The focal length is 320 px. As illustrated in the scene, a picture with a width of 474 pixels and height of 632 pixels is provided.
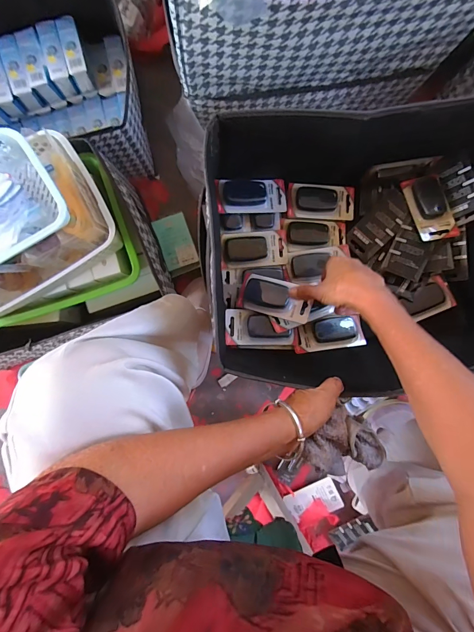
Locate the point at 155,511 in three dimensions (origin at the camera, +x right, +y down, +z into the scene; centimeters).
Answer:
(-6.2, 14.7, 24.4)

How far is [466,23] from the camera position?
17.03 inches

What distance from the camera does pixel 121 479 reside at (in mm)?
228

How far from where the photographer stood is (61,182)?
1.461 ft

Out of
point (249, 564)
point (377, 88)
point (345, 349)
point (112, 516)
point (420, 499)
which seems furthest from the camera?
point (377, 88)

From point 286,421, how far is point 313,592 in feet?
0.424

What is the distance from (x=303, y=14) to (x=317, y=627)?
57.2 cm

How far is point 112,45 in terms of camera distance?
0.621 metres

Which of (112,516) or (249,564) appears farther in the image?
(249,564)

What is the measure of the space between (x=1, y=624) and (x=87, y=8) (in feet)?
2.710

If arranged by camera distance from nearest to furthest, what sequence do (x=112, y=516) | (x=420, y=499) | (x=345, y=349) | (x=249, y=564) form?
(x=112, y=516), (x=249, y=564), (x=420, y=499), (x=345, y=349)

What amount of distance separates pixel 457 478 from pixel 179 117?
0.659m

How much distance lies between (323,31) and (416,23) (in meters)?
0.126

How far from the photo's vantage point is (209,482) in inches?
10.94

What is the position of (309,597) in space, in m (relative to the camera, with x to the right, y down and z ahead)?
(0.051, 0.197, 0.227)

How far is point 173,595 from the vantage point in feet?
0.631

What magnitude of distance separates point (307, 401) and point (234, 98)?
0.486 meters

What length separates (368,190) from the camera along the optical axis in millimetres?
533

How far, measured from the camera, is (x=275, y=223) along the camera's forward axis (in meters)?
0.525

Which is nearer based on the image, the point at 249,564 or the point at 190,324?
the point at 249,564

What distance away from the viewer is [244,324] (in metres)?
0.494

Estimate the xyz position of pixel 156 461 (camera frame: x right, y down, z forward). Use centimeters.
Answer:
(-6.1, 11.1, 24.5)

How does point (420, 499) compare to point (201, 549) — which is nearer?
point (201, 549)
